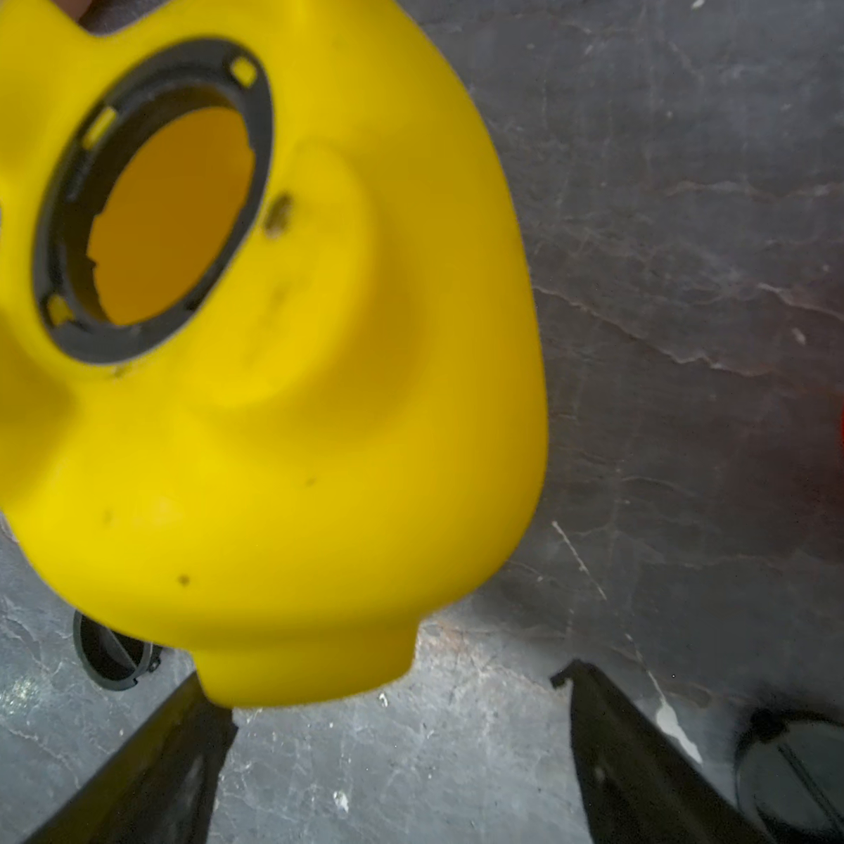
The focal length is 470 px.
**How do I get my jaws over to the yellow rounded piggy bank near (281, 437)? Need all three directions. Measure in mm.**
12 mm to the left, 65 mm up and 20 mm back.

